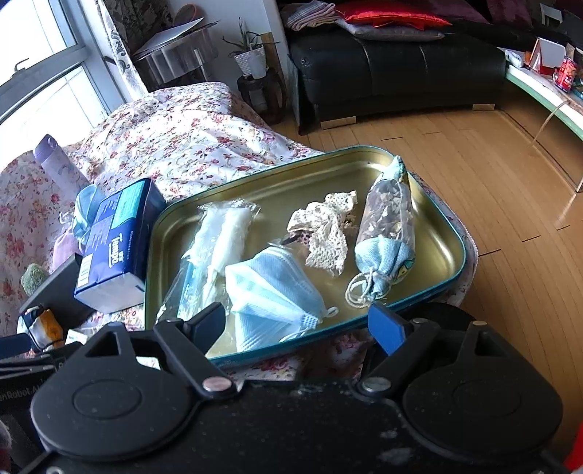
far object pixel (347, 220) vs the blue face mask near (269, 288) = pixel (347, 220)
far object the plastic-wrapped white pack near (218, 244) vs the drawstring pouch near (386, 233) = plastic-wrapped white pack
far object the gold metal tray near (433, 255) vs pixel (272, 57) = pixel (272, 57)
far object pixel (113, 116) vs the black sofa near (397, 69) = black sofa near (397, 69)
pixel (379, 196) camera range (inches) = 10
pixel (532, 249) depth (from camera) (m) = 0.59
